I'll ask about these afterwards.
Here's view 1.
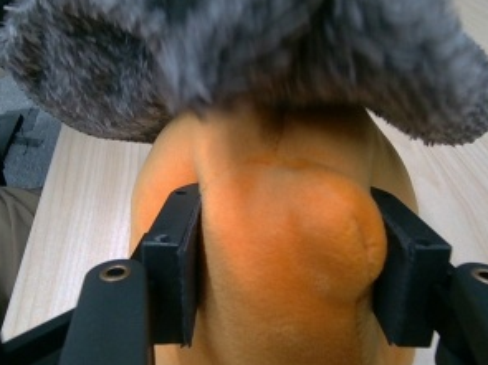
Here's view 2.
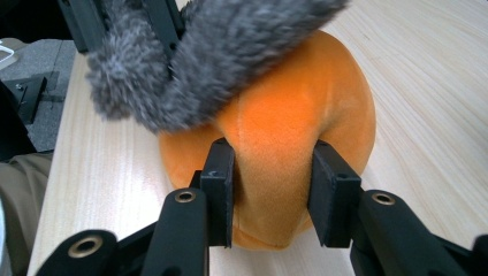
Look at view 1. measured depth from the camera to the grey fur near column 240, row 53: 6.6 cm
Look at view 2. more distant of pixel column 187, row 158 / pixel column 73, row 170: pixel column 73, row 170
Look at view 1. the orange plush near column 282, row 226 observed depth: 7.5 cm
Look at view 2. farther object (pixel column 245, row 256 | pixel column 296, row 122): pixel column 245, row 256
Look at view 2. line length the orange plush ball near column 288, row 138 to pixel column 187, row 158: 4.7 cm
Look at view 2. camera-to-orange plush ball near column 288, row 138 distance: 7.8 cm
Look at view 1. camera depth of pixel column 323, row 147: 8.4 cm
